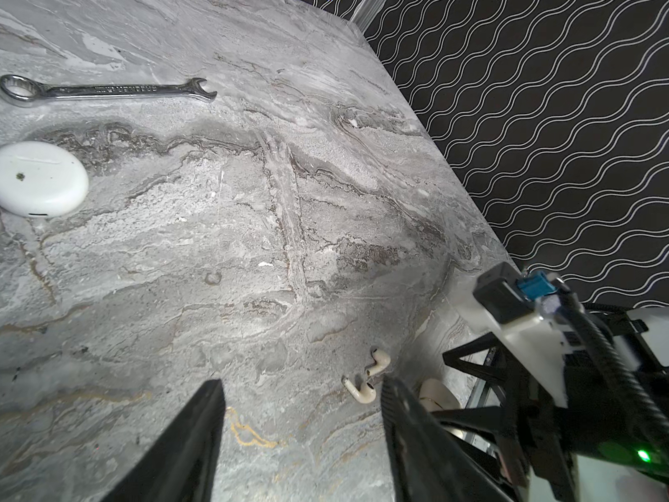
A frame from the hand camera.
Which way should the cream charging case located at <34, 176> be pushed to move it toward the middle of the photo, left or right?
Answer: right
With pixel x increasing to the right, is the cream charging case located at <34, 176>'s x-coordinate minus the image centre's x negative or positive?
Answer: negative
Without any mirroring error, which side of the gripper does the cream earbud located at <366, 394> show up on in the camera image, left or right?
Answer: right
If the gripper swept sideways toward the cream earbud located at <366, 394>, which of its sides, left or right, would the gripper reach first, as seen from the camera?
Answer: left
